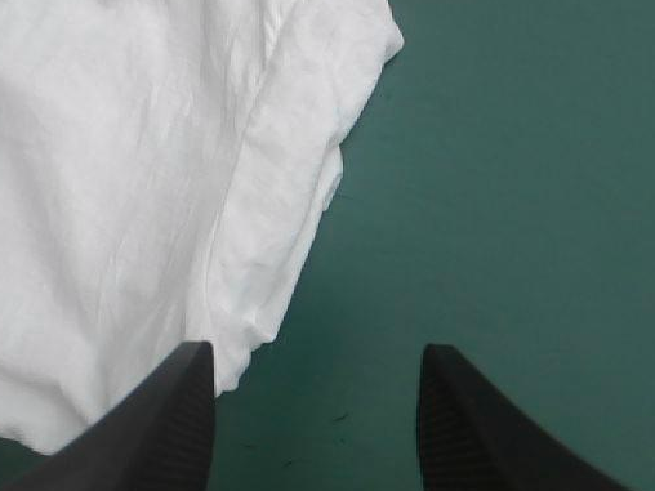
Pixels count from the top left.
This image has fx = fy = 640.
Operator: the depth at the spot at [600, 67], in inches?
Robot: 13 in
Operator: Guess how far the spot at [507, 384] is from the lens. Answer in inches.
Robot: 12 in
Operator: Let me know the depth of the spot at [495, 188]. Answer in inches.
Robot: 12 in
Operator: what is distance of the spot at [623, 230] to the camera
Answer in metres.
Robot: 0.32 m
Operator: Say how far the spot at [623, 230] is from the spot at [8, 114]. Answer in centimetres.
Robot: 30 cm
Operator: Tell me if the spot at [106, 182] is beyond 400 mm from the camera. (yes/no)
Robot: no
